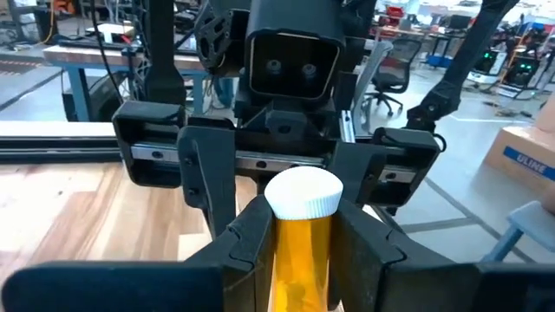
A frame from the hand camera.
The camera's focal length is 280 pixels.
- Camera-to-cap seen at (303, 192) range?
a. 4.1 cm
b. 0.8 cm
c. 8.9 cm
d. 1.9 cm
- c. 8.9 cm
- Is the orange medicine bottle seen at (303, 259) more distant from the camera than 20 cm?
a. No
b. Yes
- a. No
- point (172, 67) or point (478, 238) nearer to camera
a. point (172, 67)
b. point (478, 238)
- a. point (172, 67)
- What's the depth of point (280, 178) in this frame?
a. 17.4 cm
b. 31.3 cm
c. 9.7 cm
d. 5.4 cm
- c. 9.7 cm
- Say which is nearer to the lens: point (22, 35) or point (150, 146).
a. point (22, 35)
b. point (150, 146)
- b. point (150, 146)
